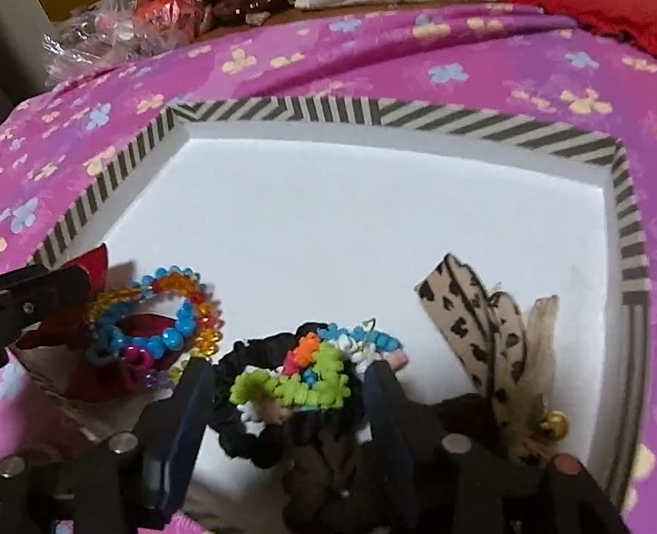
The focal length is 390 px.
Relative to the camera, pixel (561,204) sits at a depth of 7.3in.
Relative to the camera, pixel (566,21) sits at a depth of 13.0in.
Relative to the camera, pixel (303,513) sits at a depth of 4.4in.
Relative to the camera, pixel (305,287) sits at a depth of 7.5in.
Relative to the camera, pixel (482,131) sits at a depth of 7.9in.
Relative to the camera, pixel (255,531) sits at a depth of 4.7in.
